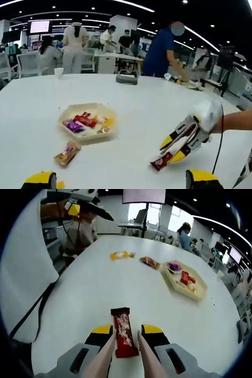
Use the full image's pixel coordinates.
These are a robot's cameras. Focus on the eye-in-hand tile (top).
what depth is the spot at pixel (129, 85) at approx. 3.0 feet
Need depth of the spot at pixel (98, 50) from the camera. approx. 9.7 feet
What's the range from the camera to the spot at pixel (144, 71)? approx. 5.2 feet
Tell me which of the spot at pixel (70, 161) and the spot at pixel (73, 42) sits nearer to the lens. the spot at pixel (70, 161)
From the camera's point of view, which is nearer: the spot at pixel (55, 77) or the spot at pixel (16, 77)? the spot at pixel (55, 77)
